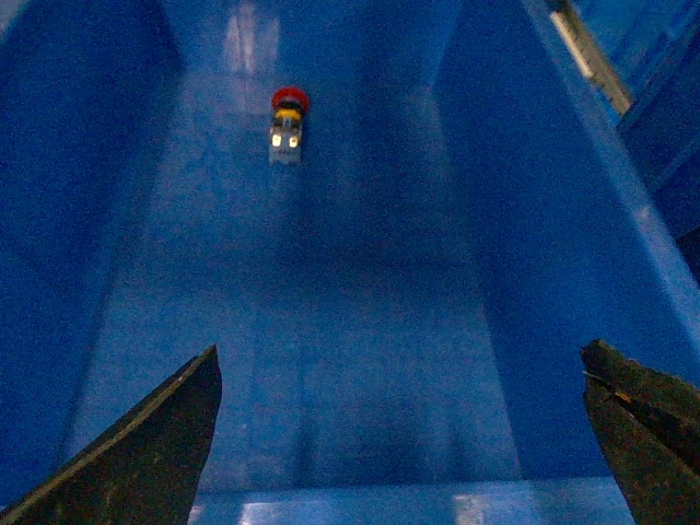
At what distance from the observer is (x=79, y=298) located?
325mm

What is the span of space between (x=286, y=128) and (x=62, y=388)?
0.287m

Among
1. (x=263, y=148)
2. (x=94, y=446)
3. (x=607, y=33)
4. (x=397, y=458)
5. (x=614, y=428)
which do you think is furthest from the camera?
(x=607, y=33)

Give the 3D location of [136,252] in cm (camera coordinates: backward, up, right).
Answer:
(-37.7, 1.6, -19.0)

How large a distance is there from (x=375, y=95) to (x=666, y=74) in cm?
32.1

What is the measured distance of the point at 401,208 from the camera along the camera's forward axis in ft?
1.443

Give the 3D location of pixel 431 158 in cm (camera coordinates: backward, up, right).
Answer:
(-48.0, 12.3, 7.9)

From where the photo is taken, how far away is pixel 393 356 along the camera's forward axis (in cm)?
35.3

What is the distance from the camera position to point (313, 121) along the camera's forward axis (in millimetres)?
492

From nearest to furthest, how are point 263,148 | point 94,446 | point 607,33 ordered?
point 94,446, point 263,148, point 607,33

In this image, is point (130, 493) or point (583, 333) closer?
point (130, 493)

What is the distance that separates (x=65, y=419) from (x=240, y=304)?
0.466ft

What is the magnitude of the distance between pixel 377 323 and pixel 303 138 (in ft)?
0.752

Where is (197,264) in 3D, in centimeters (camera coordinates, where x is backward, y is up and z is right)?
(-38.1, 0.6, -13.9)

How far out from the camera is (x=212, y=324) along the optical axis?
1.151 feet

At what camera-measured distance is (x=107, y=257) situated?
0.364m

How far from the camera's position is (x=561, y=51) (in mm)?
301

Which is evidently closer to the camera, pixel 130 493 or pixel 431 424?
pixel 130 493

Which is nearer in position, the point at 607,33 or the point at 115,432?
the point at 115,432

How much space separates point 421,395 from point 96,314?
25.9 cm

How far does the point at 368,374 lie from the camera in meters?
0.343

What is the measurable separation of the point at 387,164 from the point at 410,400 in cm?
25.1

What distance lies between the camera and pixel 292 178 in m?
0.446
